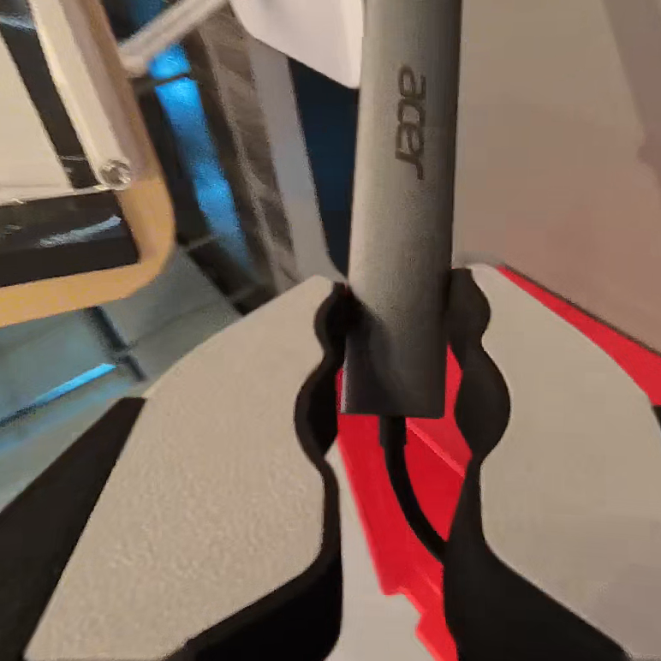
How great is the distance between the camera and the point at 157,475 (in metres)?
0.084

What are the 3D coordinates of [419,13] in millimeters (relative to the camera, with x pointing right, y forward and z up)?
(18, 126, 59)

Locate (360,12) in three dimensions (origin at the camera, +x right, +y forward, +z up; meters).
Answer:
(0.017, 0.331, 0.154)

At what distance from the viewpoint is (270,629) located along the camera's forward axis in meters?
0.069

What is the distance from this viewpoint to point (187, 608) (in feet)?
0.225

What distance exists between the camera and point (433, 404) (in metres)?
0.129

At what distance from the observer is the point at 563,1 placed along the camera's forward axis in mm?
226

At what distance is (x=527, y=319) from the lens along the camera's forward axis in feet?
0.356

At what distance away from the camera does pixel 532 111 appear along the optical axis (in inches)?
10.33

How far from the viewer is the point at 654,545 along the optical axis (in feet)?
0.232

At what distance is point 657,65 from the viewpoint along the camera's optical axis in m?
0.204
